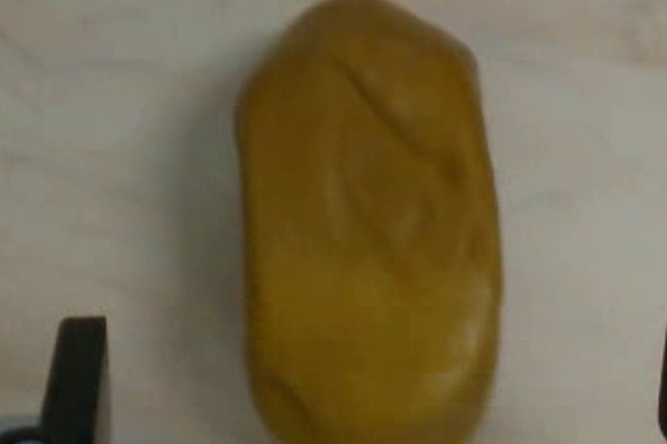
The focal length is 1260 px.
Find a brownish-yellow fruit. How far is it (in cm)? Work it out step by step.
Position in the image: (369, 194)
Edge pixels: (247, 243), (497, 231)
Size in pixels = sqrt((497 - 247)**2 + (243 - 231)**2) = 250 px
Physical size ~ 4.3 cm
Distance from the camera = focal length * physical size / size in pixels = 1260 * 4.3 / 250 = 21.7 cm
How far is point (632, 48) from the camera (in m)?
0.270
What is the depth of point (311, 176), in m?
0.217
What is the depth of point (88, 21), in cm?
27.5
